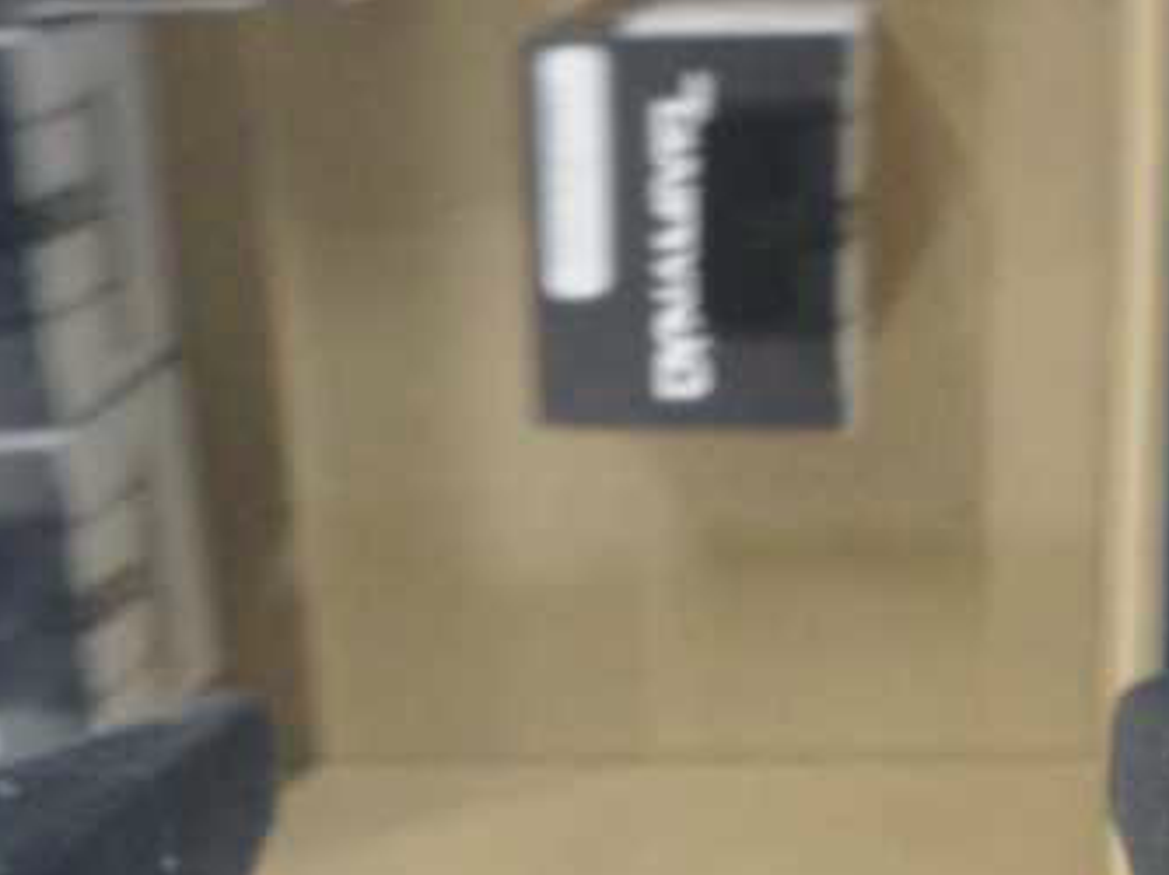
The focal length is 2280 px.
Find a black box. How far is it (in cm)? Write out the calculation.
Location: (694, 127)
Edge pixels: (534, 210), (856, 215)
Span in pixels = sqrt((856 - 534)**2 + (215 - 210)**2) = 322 px
Real span ~ 4.7 cm
Depth = focal length * real span / span in pixels = 2280 * 4.7 / 322 = 33.3 cm
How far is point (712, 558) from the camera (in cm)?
40.2
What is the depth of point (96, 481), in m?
0.366
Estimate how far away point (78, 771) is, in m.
0.129
